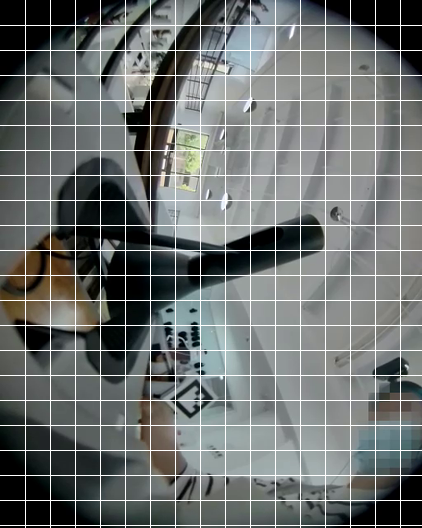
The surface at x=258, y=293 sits 8.5 ft from the camera.
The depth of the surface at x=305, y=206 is 7.9 ft.
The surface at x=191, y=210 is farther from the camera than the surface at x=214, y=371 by 11.4 ft.
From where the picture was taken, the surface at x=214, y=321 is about 12.5 ft away.
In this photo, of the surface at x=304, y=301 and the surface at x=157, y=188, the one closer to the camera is the surface at x=157, y=188.
